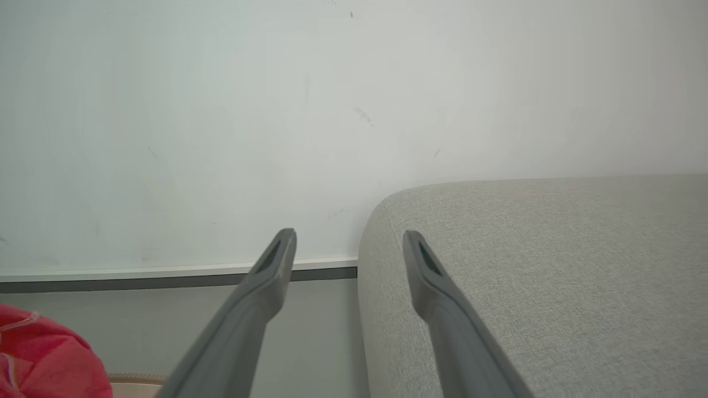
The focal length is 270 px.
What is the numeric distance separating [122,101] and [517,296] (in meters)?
0.692

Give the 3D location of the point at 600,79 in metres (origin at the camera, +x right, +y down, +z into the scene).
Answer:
(0.516, -0.291, 0.519)

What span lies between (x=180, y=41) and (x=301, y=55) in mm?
206

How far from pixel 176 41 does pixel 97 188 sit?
1.225 feet

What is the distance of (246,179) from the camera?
0.584 metres

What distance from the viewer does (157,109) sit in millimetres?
496

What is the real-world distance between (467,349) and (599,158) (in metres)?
0.815

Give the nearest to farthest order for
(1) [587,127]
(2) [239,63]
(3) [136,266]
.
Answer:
(2) [239,63]
(1) [587,127]
(3) [136,266]

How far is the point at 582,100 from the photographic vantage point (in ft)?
1.772

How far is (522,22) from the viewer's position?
45.9 centimetres

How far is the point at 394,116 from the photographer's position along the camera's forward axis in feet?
1.760

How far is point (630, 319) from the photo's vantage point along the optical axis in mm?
203

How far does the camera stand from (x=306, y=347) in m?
0.583

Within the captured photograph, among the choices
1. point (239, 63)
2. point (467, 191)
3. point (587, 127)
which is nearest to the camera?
point (467, 191)

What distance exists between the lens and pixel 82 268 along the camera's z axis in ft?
2.223

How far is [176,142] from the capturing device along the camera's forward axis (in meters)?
0.531

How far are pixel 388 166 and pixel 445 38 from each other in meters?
0.256

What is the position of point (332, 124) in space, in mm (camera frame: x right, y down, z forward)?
(-38, -194, 536)

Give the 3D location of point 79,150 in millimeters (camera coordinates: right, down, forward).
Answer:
(-556, -143, 521)

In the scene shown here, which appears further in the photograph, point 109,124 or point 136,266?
point 136,266

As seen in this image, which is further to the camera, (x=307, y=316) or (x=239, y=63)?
(x=307, y=316)

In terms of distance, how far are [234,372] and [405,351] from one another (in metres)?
0.229

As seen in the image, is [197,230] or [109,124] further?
[197,230]
